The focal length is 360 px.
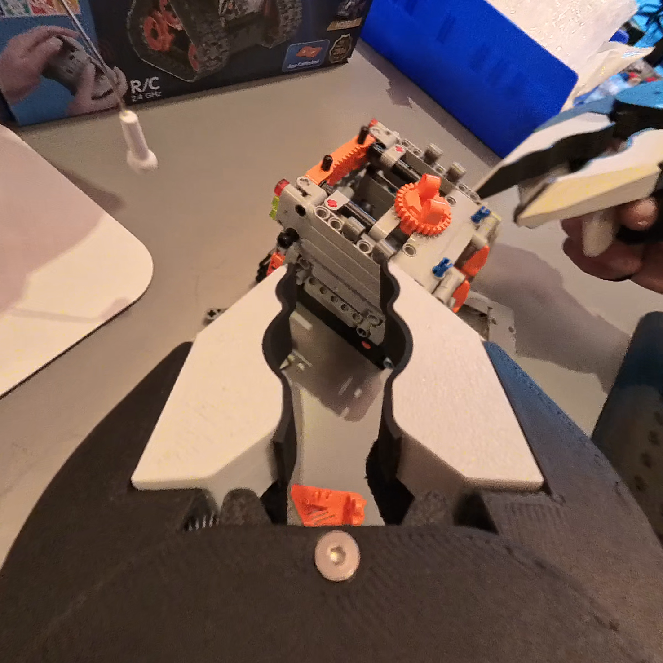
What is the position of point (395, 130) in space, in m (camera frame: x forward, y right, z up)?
(0.355, 0.066, 0.209)

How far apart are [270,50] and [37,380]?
30.7 centimetres

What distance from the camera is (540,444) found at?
69 mm

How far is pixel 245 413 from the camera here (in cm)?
7.6

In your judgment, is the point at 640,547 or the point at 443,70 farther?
the point at 443,70

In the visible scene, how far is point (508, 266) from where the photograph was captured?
12.75 inches

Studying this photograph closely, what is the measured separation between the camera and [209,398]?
0.08 metres

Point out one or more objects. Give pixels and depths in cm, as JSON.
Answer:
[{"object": "grey table", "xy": [211, 163], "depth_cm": 26.9}, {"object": "orange gear", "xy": [422, 207], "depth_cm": 16.2}]

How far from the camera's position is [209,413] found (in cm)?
7.6

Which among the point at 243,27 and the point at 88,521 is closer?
the point at 88,521

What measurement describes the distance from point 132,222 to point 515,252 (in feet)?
1.05

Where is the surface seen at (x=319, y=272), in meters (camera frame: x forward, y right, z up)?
(0.183, -0.006, 0.031)

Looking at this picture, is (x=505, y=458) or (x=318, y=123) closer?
(x=505, y=458)

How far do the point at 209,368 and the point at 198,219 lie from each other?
192 mm

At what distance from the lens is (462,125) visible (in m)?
0.40

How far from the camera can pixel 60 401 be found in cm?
18.5

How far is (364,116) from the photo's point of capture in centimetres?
34.8

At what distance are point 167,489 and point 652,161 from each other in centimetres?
23.0
